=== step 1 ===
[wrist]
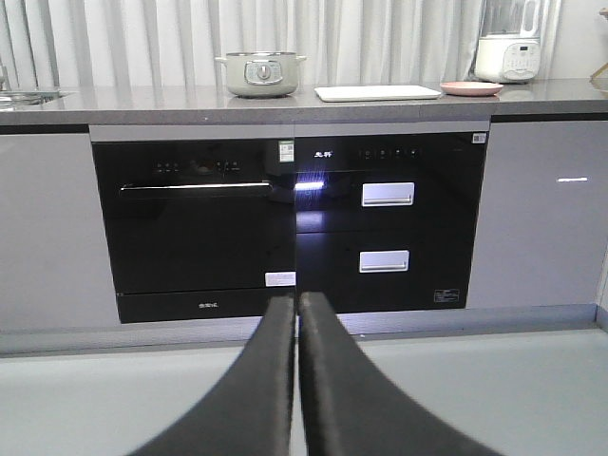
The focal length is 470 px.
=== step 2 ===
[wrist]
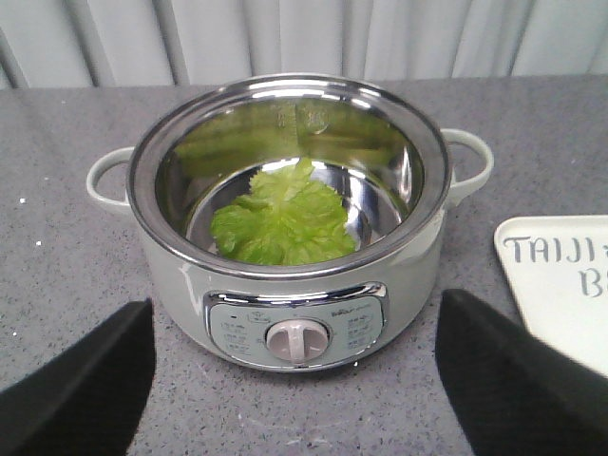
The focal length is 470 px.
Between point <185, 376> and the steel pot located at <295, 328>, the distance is 0.14 m.
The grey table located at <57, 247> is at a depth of 0.48 m.
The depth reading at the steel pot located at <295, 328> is 0.28 m.
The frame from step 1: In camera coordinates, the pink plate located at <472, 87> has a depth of 1.48 m.
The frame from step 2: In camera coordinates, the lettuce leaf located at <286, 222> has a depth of 0.39 m.
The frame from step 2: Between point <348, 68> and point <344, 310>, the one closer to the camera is point <344, 310>.
